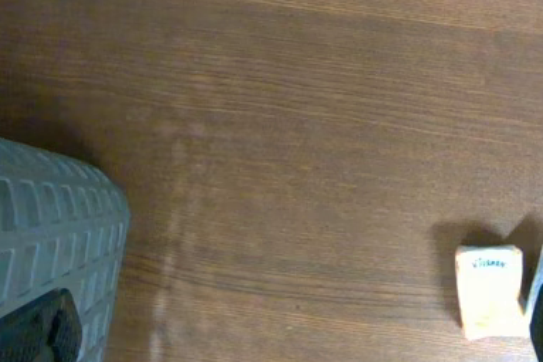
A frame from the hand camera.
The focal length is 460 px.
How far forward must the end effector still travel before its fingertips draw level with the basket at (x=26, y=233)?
13 centimetres
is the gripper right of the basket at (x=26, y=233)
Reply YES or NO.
YES
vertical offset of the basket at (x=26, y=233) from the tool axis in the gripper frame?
8 centimetres down
